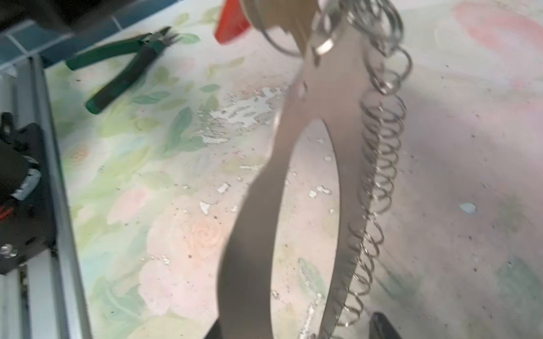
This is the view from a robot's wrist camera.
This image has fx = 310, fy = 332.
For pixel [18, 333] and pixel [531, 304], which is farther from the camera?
pixel [18, 333]

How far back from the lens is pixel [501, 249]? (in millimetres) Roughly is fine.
226 millimeters

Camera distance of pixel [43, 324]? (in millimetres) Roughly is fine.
287 millimeters

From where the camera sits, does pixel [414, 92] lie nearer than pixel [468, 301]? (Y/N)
N

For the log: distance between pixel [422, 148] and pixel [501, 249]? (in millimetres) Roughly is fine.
102 millimeters

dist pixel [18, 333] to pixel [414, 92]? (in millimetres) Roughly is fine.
432 millimeters

